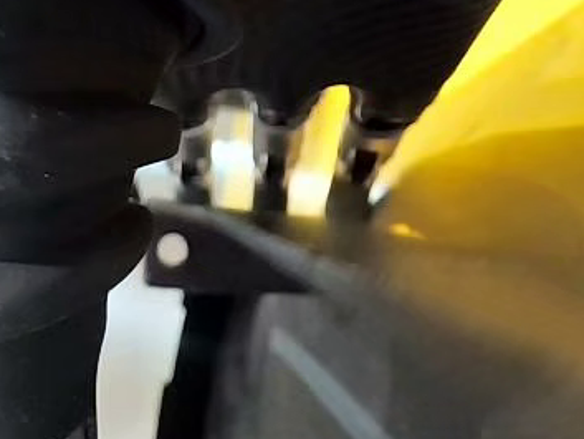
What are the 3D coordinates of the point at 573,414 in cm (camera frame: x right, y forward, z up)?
(6.1, 11.7, -4.3)

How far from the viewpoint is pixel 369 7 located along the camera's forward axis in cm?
7.8

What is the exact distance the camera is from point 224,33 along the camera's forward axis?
0.231 feet

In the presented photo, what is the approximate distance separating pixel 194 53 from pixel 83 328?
0.04 meters

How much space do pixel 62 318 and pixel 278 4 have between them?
0.05 metres

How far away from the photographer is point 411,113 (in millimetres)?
111

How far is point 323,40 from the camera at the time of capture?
85 millimetres

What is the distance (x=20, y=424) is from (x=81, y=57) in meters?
0.05

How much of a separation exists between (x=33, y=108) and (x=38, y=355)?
32mm

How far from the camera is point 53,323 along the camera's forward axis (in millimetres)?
57

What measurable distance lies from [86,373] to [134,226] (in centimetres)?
2.4

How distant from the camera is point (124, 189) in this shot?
0.207 feet

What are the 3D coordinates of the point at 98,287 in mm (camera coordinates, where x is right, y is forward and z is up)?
(-24, 59, -8)

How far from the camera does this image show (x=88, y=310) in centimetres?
6.3

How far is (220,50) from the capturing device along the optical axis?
0.07 meters

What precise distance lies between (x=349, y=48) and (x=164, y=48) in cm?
3.6

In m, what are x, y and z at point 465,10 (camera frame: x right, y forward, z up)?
(0.024, 0.080, 0.029)

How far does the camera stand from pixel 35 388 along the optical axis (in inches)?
2.40
